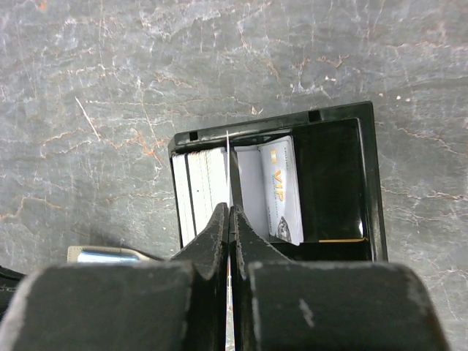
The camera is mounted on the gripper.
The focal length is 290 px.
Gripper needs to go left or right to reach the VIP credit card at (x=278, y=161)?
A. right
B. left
A
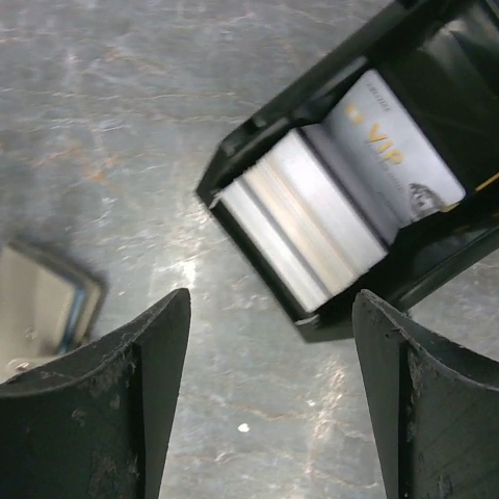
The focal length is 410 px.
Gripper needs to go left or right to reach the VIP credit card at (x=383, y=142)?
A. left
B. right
B
